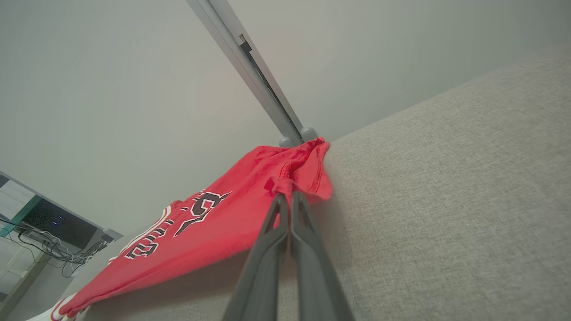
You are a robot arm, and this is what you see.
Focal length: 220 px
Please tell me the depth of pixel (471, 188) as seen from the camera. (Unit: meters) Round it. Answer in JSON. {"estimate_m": 0.15}
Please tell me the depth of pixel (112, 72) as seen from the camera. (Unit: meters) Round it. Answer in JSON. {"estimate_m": 0.51}
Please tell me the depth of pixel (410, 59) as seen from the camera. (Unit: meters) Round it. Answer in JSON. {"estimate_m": 0.47}
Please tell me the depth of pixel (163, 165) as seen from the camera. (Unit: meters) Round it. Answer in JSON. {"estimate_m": 0.71}
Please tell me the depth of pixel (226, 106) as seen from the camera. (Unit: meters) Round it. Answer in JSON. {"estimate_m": 0.57}
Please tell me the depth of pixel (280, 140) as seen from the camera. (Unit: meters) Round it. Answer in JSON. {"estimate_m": 0.63}
